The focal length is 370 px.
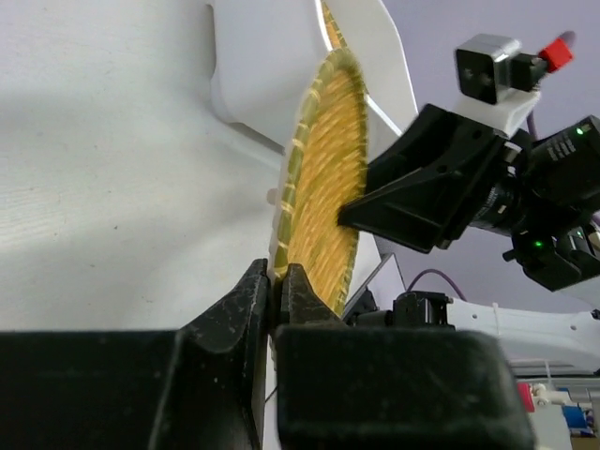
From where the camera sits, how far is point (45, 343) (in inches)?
1.36

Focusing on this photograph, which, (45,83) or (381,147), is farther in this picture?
(381,147)

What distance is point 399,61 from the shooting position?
0.64m

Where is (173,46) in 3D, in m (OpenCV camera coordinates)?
(-0.133, -0.204, 0.409)

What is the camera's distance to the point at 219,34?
0.44 meters

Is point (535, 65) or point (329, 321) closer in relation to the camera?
point (329, 321)

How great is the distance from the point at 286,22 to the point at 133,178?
214 millimetres

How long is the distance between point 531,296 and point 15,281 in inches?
32.82

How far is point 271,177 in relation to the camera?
0.51m

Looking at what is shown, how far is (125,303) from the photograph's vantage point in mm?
292

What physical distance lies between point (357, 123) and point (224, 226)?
0.21m

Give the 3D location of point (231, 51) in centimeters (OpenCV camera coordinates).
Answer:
(-7.1, -20.4, 42.1)

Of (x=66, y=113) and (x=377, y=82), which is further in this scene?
(x=377, y=82)

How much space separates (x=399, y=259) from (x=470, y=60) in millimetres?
618

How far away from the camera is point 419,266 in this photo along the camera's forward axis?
82.7cm

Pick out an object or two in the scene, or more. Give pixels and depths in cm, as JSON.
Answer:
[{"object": "bin", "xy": [253, 66], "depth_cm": 39.5}, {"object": "plate", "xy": [322, 187], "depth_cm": 22.3}]

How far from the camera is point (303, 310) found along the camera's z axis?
9.2cm

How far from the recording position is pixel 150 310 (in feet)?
1.01
